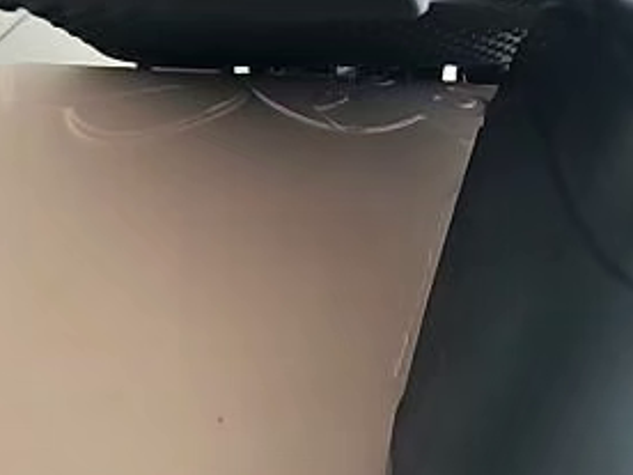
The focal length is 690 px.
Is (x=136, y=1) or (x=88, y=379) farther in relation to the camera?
(x=88, y=379)

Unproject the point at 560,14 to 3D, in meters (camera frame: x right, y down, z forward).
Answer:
(0.022, -0.020, 0.059)

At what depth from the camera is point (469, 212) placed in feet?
0.235

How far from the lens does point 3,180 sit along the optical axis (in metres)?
0.092

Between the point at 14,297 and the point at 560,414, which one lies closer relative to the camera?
the point at 560,414

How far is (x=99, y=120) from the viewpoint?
0.308 feet

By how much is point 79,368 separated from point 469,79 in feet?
0.214

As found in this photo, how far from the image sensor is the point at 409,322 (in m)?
0.087

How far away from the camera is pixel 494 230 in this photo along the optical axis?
0.068 m

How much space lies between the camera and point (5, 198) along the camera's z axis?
0.300 ft

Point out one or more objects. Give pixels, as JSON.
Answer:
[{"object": "cup", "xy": [168, 315]}]

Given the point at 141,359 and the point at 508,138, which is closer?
the point at 508,138

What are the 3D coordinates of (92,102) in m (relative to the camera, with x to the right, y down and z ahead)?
(-0.030, -0.019, 0.095)

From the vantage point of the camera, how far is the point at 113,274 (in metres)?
0.089

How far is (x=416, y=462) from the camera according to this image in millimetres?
80

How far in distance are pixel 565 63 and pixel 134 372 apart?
6.2cm
